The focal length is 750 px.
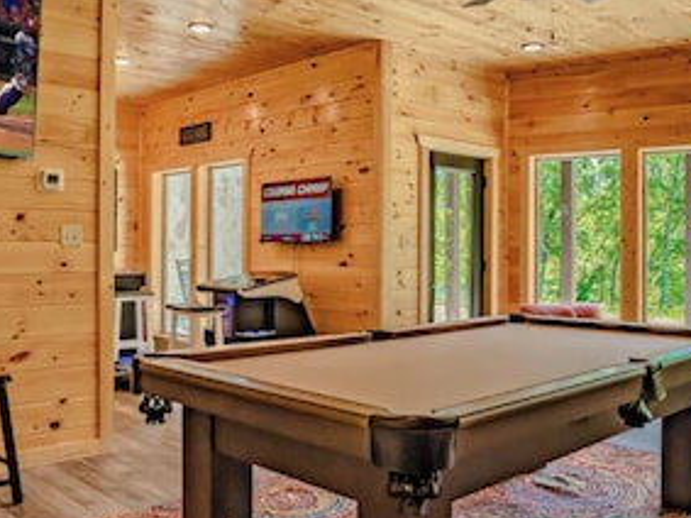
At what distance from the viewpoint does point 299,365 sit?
8.29ft

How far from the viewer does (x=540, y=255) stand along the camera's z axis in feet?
22.9

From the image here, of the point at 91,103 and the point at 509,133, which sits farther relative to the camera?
the point at 509,133

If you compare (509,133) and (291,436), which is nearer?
(291,436)

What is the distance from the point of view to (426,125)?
20.4 feet

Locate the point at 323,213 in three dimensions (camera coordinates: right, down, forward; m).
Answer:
(-0.18, -0.36, 6.14)

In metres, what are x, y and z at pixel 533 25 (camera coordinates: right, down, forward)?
(1.35, -1.68, 5.49)

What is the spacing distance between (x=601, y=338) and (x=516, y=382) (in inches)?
52.7

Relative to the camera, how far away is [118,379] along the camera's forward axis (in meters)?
6.11

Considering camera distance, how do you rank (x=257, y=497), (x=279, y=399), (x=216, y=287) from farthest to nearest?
(x=216, y=287), (x=257, y=497), (x=279, y=399)

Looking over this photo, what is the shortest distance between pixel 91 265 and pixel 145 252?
4.66 metres

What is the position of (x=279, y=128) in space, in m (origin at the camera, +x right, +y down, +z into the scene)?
(-0.59, -1.15, 6.68)

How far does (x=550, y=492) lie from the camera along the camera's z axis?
3.57 metres

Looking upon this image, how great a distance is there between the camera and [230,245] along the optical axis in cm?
775

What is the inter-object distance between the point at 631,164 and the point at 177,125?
4540mm

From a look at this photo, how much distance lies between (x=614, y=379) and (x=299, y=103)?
4.70 m

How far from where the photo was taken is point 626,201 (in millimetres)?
6476

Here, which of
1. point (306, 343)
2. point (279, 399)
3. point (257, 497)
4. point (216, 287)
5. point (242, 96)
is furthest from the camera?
point (242, 96)

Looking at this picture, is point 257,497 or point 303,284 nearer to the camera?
point 257,497

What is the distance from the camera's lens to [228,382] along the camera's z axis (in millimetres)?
2084

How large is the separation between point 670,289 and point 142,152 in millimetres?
5722

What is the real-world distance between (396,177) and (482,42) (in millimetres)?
1231

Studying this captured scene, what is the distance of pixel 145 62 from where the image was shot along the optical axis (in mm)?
6618
